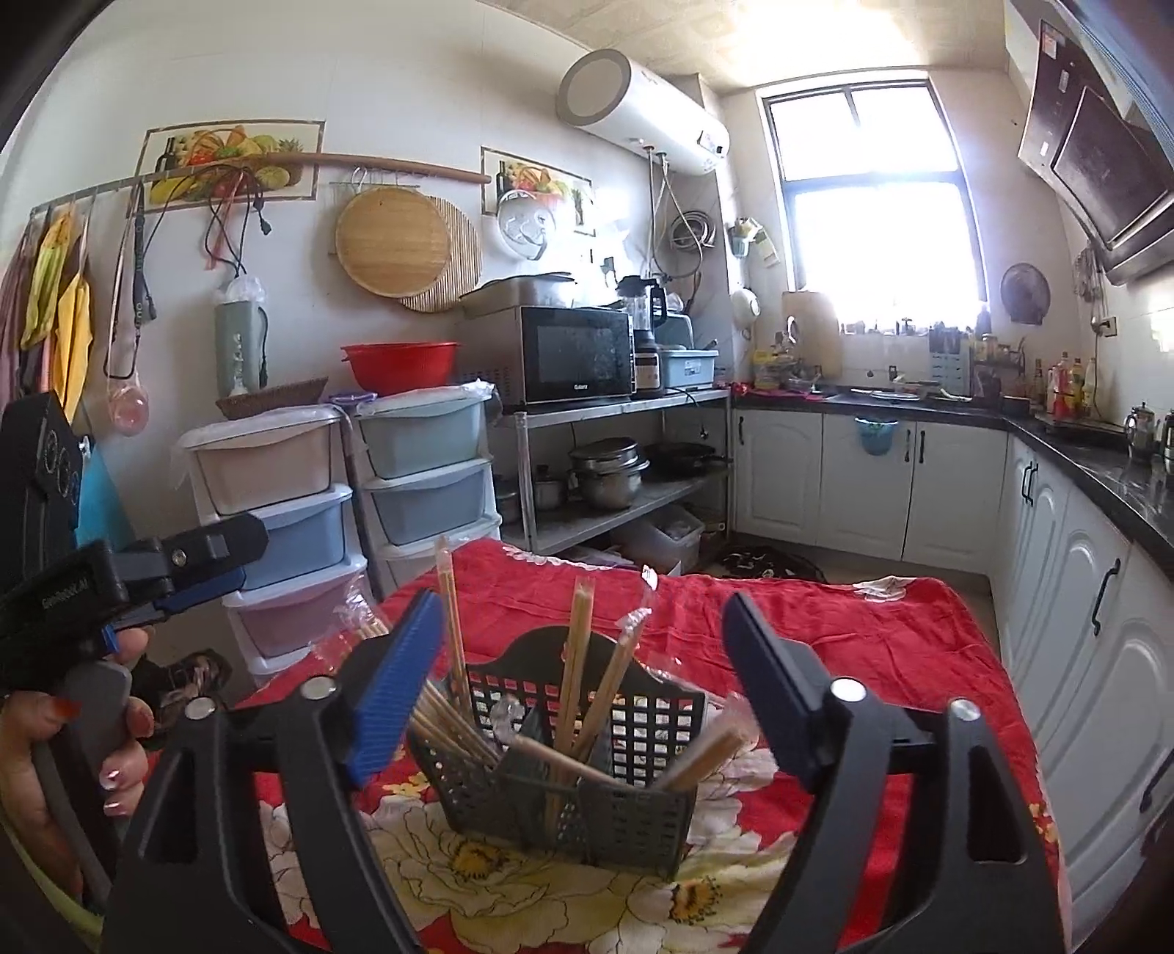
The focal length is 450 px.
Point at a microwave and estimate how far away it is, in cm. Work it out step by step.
Pixel: (544, 356)
Endpoints: (541, 306), (549, 403)
Apparent span = sqrt((549 - 541)^2 + (403 - 306)^2) = 97 px
Actual span: about 26.0 cm
Distance from the camera = focal length * actual span / apparent span = 450 * 26.0 / 97 = 120.6 cm
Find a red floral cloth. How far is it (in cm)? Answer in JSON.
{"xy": [910, 641], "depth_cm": 38.9}
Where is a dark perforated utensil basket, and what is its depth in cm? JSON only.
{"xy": [609, 826], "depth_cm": 21.0}
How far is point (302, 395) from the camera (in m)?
0.801
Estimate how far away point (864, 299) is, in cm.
188.8
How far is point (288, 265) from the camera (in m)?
0.911
